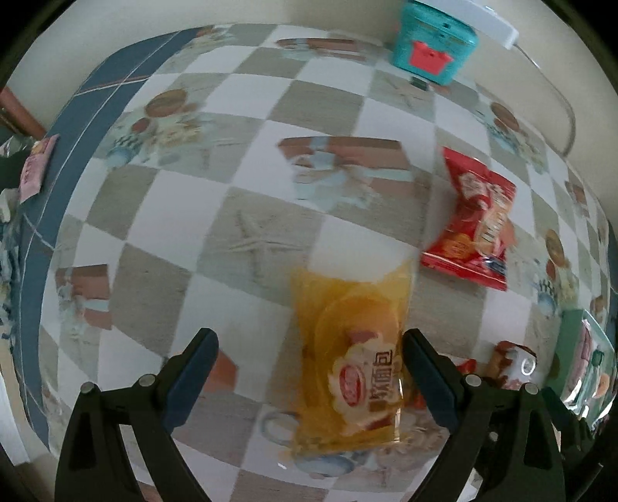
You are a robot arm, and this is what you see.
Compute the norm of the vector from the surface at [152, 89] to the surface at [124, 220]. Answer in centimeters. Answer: 16.3 cm.
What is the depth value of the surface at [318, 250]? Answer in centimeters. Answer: 14.0 cm.
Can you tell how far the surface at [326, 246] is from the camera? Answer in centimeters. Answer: 14.0 cm.
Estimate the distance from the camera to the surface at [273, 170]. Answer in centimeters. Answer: 14.8 cm.
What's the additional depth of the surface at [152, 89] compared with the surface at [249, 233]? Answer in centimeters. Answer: 2.3 cm.
